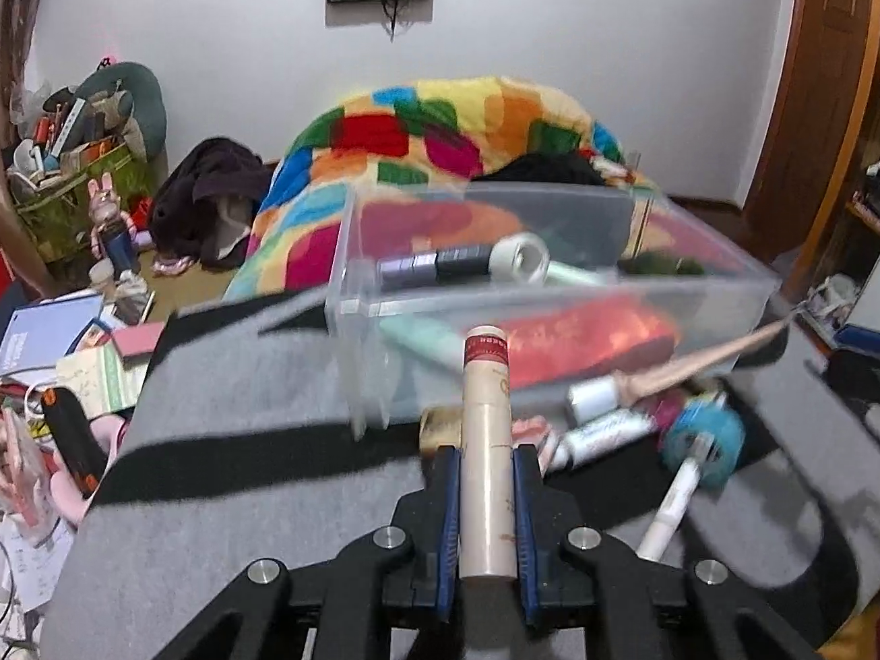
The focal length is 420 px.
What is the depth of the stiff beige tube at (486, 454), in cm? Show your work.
True size ~ 1.4 cm
Edges: (461, 454), (512, 454)
Size in pixels = 512 - 461 = 51 px
Depth = focal length * true size / size in pixels = 420 * 1.4 / 51 = 11.5 cm
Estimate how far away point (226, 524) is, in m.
0.147
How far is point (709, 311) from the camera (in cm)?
21.1
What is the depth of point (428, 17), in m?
1.220
